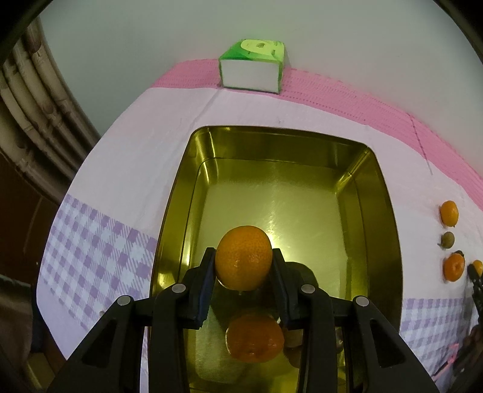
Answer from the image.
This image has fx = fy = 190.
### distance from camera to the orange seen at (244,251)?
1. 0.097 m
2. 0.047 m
1. 0.097 m

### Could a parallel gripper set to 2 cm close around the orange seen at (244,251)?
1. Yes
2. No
2. No

